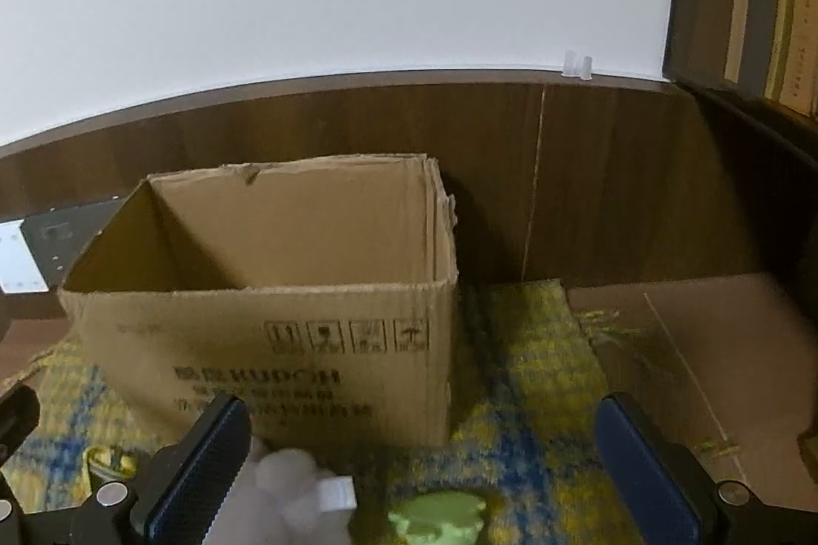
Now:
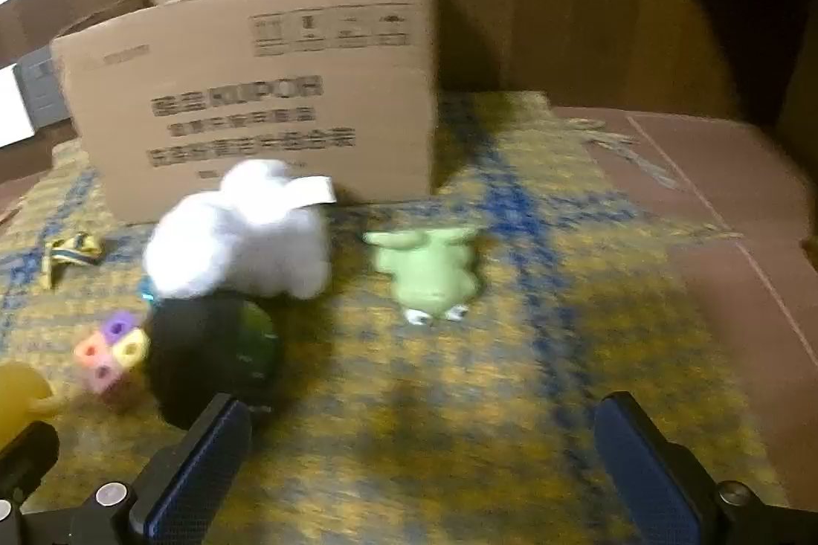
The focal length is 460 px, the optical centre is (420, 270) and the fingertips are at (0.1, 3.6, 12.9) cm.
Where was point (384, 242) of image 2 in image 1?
[403, 525]
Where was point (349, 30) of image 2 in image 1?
[366, 339]
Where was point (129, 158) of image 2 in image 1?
[155, 399]
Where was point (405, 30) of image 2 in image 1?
[422, 339]
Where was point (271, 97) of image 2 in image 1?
[291, 381]
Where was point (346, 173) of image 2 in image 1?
[365, 433]
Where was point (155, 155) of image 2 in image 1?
[180, 402]
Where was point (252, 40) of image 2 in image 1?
[269, 340]
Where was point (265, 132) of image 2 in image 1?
[287, 402]
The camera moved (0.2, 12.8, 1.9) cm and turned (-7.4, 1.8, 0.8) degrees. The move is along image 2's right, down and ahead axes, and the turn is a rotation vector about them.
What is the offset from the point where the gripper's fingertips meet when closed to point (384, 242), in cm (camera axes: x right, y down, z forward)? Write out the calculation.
Match in image 1: (403, 525)
Lens distortion: too large to triangulate
Estimated depth ≈ 22.6 cm
Right of the camera = (x - centre x) × depth / focal length = (384 - 420) × 22.6 / 460 = -1.8 cm
Down from the camera = (y - centre y) × depth / focal length = (242 - 270) × 22.6 / 460 = -1.4 cm
From the fingertips = (right, down, depth) - fingertips = (-1.8, -1.4, 22.6) - (0.1, 3.6, 12.9) = (-1.9, -5.0, 9.7) cm
Between the fingers? no
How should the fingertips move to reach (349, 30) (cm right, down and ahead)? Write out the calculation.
Match in image 1: (366, 339)
Lens distortion: too large to triangulate
Estimated depth ≈ 21.0 cm
Right of the camera ≈ -3.7 cm
Down from the camera ≈ -12.3 cm
From the fingertips = (right, down, depth) - fingertips = (-3.7, -12.3, 21.0) - (0.1, 3.6, 12.9) = (-3.8, -15.9, 8.1) cm
Between the fingers? no
